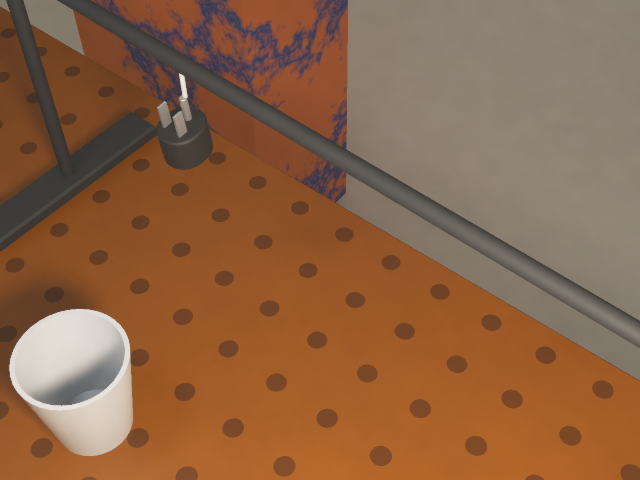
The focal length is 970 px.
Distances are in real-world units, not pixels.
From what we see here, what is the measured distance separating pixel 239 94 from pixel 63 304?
10.06 inches

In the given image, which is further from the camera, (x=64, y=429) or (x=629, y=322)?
(x=64, y=429)

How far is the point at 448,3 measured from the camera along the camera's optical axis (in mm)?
2411

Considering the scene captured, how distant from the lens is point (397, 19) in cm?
237.4

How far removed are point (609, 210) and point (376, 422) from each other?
1464mm

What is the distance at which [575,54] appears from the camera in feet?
7.484

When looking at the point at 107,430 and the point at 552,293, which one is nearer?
the point at 552,293

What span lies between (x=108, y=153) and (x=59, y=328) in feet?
0.696

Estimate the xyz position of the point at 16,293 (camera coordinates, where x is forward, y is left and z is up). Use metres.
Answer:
(0.696, 0.218, -0.038)

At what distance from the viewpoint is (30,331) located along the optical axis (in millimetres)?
583

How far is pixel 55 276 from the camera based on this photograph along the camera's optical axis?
706 millimetres

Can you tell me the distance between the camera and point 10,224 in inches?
28.43

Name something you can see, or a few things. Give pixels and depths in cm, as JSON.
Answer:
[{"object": "cup", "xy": [75, 374], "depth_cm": 62.5}]

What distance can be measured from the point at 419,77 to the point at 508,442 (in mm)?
1701

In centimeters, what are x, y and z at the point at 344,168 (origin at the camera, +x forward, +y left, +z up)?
(48.5, -1.2, 3.6)

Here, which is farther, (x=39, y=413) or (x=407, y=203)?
(x=39, y=413)

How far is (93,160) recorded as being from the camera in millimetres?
764

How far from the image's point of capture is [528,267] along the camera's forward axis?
0.439 metres
